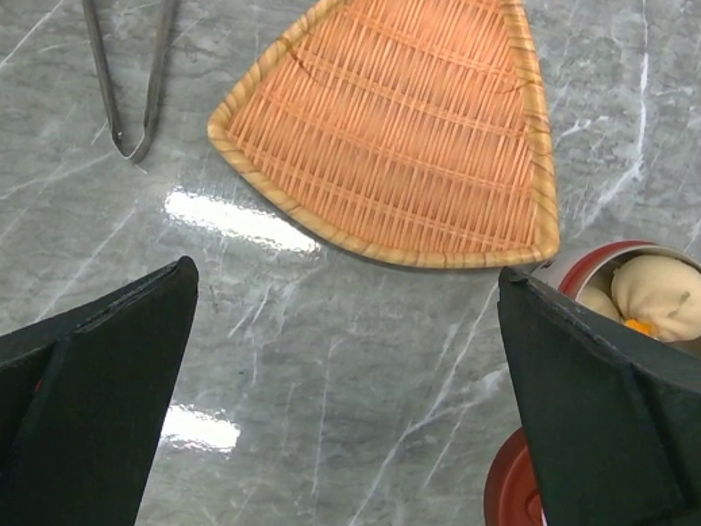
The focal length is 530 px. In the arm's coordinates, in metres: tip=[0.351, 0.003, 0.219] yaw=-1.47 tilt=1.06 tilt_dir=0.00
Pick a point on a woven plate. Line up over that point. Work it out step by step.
Woven plate: at (388, 121)
Where the gripper would land: (305, 291)
Offset right in the picture ≈ 0.052 m
Offset up in the picture ≈ 0.115 m
Picture right, in the arm's axes = (cos(yaw), sin(yaw)) = (cos(-1.47), sin(-1.47)) = (0.101, -0.995)
Picture up, in the arm's axes = (-sin(yaw), cos(yaw)) = (0.995, 0.101)
Move = offset right × picture right + offset up × picture up = 0.052 × (0.101, -0.995) + 0.115 × (0.995, 0.101) = (0.120, -0.040) m
New position = tip + move = (0.351, 0.003) + (0.120, -0.040) = (0.471, -0.037) m
Distance to move = √(0.120² + (-0.040)²) = 0.126 m
Already lined up (within 0.02 m)? 0.126 ≥ 0.02, so no
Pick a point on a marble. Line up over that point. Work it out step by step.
Marble: at (346, 402)
Where the gripper would land: (305, 291)
Offset right in the picture ≈ 0.028 m
Offset up in the picture ≈ -0.071 m
Picture right, in the arm's axes = (cos(yaw), sin(yaw)) = (cos(-1.47), sin(-1.47)) = (0.101, -0.995)
Picture up, in the arm's axes = (-sin(yaw), cos(yaw)) = (0.995, 0.101)
Move = offset right × picture right + offset up × picture up = 0.028 × (0.101, -0.995) + (-0.071) × (0.995, 0.101) = (-0.068, -0.035) m
New position = tip + move = (0.351, 0.003) + (-0.068, -0.035) = (0.283, -0.032) m
Distance to move = √((-0.068)² + (-0.035)²) = 0.076 m
Already lined up (within 0.02 m)? 0.076 ≥ 0.02, so no
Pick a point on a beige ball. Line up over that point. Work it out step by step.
Beige ball: at (658, 291)
Where the gripper would land: (305, 291)
Offset right in the picture ≈ 0.199 m
Offset up in the picture ≈ 0.000 m
Picture right, in the arm's axes = (cos(yaw), sin(yaw)) = (cos(-1.47), sin(-1.47)) = (0.101, -0.995)
Picture up, in the arm's axes = (-sin(yaw), cos(yaw)) = (0.995, 0.101)
Move = offset right × picture right + offset up × picture up = 0.199 × (0.101, -0.995) + 0.000 × (0.995, 0.101) = (0.020, -0.198) m
New position = tip + move = (0.351, 0.003) + (0.020, -0.198) = (0.371, -0.195) m
Distance to move = √(0.020² + (-0.198)²) = 0.199 m
Already lined up (within 0.02 m)? 0.199 ≥ 0.02, so no
